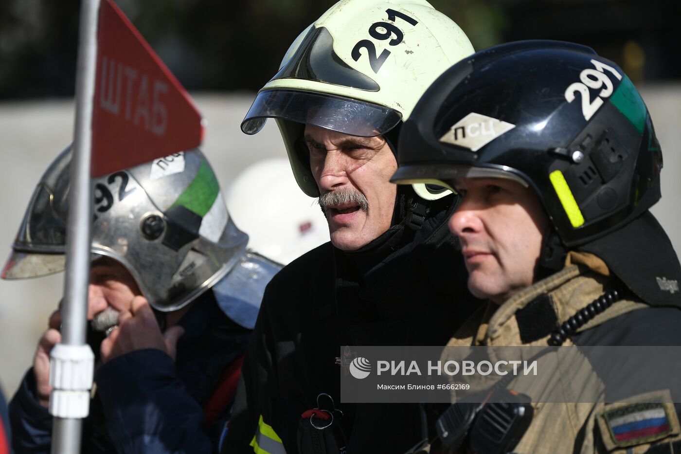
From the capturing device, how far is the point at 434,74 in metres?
5.45

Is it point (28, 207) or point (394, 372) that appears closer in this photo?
point (394, 372)

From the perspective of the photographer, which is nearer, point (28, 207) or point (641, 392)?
point (641, 392)

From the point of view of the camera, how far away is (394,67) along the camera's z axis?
17.5 ft

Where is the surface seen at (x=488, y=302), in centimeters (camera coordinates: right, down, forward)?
(37, 19, 410)

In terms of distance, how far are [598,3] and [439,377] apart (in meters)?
22.5

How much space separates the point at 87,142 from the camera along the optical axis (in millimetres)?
3986

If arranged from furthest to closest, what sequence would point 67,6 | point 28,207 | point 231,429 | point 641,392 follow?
1. point 67,6
2. point 28,207
3. point 231,429
4. point 641,392

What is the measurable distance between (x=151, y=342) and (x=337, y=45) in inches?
59.6

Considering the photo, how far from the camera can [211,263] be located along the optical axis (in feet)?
22.0

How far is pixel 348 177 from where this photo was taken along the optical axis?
5352 mm

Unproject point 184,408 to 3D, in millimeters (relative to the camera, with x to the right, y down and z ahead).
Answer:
(-559, 647, 5930)

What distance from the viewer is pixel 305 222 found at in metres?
8.32

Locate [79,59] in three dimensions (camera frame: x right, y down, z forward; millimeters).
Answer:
(-631, -405, 4008)

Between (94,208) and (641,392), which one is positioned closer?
(641,392)

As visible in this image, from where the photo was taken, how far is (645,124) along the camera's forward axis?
3.97 m

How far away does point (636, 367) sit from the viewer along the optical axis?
11.2 feet

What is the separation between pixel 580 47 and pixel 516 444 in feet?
3.89

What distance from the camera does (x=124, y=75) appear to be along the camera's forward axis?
405 centimetres

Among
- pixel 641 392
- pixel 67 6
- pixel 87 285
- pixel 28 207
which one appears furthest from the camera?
pixel 67 6

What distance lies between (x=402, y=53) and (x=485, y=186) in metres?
1.62

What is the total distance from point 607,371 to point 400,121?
6.47ft

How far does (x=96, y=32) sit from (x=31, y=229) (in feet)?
9.14
